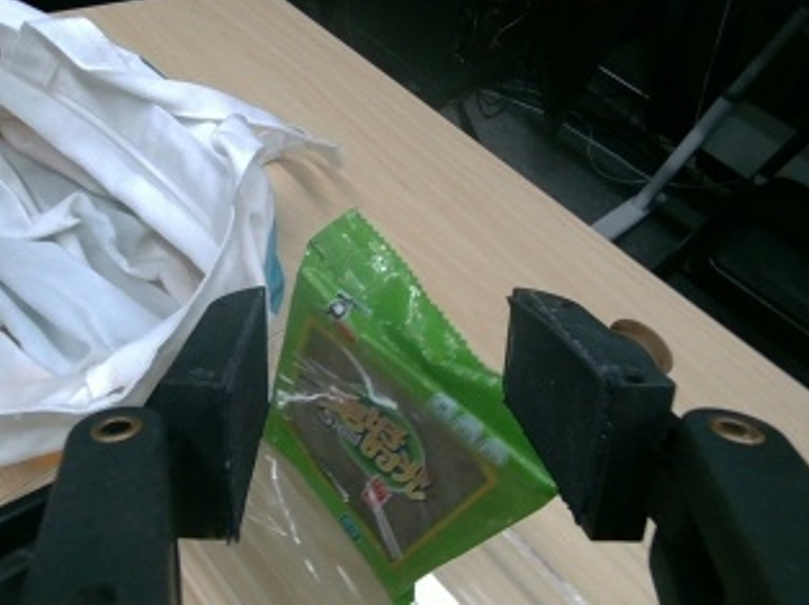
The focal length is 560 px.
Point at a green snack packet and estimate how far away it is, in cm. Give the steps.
Pixel: (395, 431)
Edges: (293, 292), (483, 536)
Size in the image = √((483 - 293)² + (536 - 292)²) = 309 px
True size ≈ 10.6 cm
Depth = focal length × true size / size in the image = 560 × 10.6 / 309 = 19.2 cm
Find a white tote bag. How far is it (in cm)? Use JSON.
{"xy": [19, 253], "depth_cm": 30.0}
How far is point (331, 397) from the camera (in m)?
0.228
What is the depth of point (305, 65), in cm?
53.5
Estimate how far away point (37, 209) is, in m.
0.343
